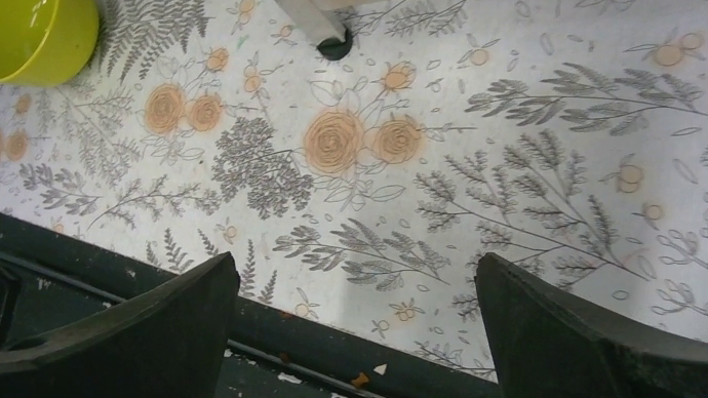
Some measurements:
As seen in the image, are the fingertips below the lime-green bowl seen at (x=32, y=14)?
Yes.
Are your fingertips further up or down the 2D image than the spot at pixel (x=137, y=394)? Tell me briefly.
The fingertips are further up in the 2D image.
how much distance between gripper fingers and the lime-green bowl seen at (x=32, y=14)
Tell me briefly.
Straight-line range from the fingertips to the lime-green bowl seen at (x=32, y=14): 406 mm.
